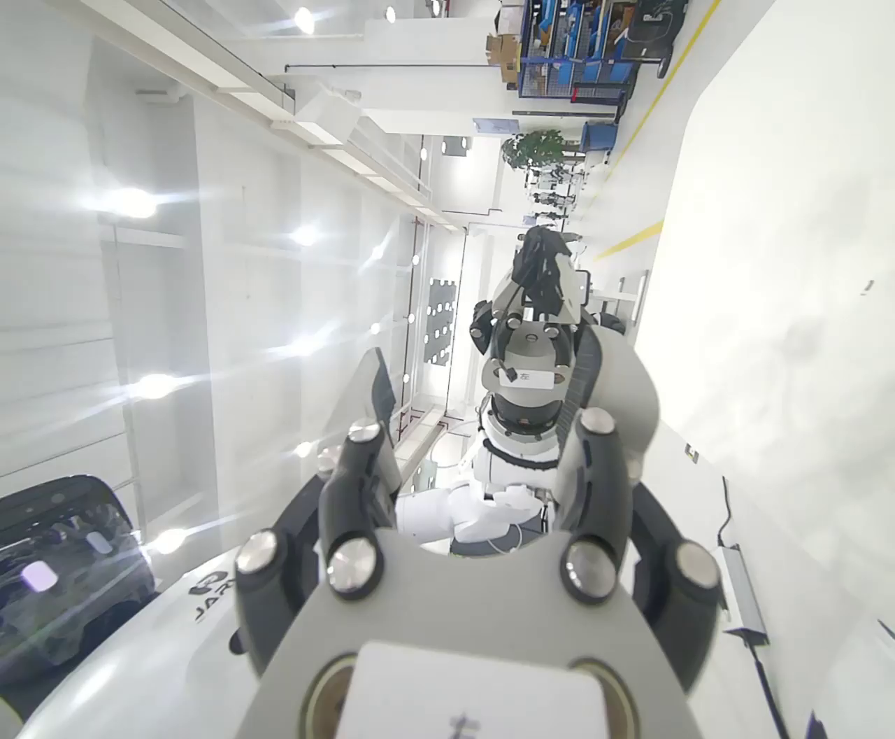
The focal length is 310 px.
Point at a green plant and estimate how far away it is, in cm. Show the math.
Position in the image: (539, 147)
Edges: (502, 154), (564, 144)
Apparent size = √((564 − 502)² + (154 − 144)²) = 63 px
Real size ≈ 100.3 cm
Distance from the camera = focal length × real size ÷ apparent size = 310 × 100.3 ÷ 63 = 493.5 cm
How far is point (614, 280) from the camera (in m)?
3.518
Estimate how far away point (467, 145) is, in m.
6.829
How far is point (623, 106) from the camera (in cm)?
410.1
